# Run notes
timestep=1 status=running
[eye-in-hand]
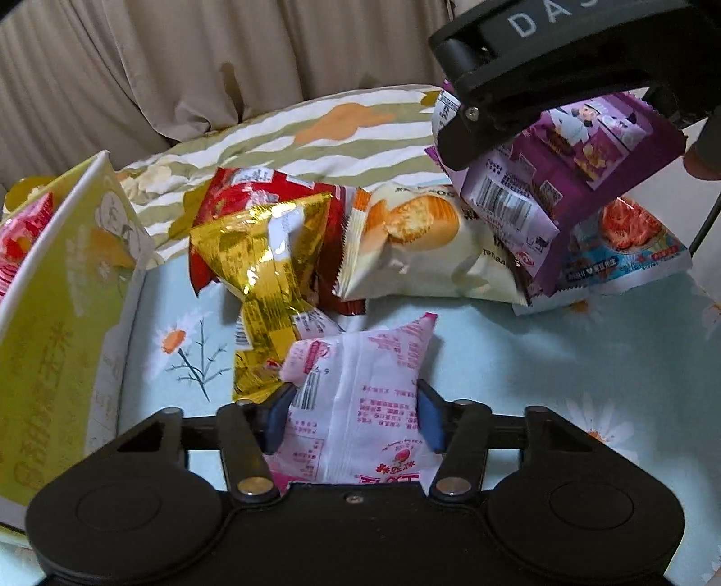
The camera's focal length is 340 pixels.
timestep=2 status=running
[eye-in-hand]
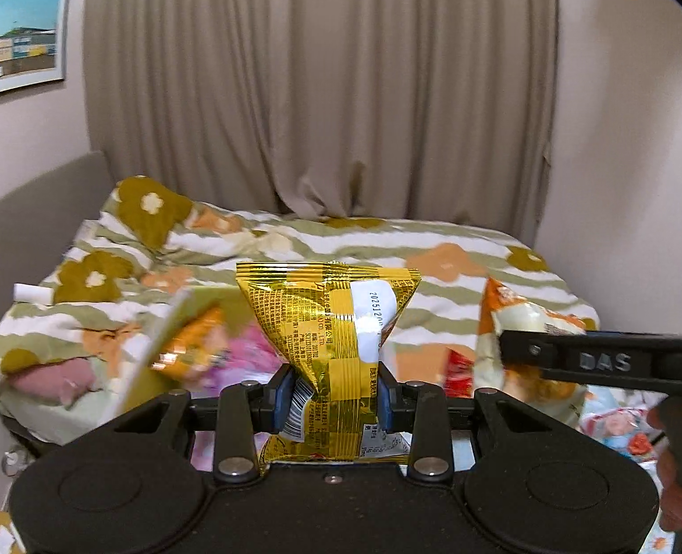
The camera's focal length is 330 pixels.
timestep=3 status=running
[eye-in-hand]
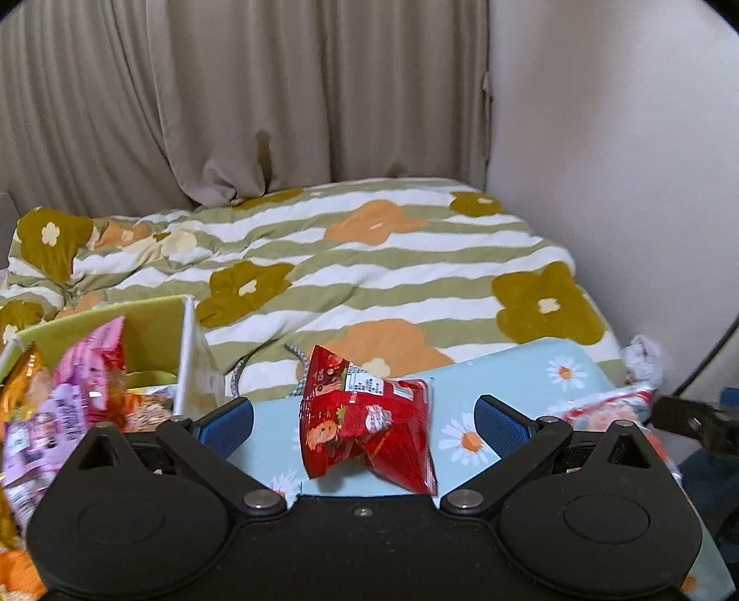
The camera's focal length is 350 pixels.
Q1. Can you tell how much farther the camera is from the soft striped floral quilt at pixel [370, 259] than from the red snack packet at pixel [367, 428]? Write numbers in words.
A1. fifty-eight centimetres

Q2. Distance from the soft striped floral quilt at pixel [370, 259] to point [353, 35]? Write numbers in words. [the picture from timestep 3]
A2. eighty-nine centimetres

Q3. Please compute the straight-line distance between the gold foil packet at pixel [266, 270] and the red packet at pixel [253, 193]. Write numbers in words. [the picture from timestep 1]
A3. seven centimetres

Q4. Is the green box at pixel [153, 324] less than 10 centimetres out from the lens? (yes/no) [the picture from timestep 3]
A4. no

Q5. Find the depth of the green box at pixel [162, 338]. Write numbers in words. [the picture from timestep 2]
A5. thirty-two centimetres

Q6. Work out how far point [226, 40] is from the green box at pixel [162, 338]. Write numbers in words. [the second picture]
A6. one hundred thirty-one centimetres

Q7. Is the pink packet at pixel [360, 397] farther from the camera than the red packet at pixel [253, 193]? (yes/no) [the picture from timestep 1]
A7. no

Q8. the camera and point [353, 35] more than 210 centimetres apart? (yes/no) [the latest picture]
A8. no

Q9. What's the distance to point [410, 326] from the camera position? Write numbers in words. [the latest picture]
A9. sixty-eight centimetres

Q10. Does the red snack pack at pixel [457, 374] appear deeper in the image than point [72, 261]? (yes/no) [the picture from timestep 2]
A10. no

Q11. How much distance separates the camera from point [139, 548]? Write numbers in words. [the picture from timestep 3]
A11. four centimetres

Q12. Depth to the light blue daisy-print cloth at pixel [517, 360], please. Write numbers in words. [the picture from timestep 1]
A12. eighteen centimetres

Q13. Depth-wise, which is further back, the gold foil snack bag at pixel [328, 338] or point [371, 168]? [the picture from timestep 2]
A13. point [371, 168]

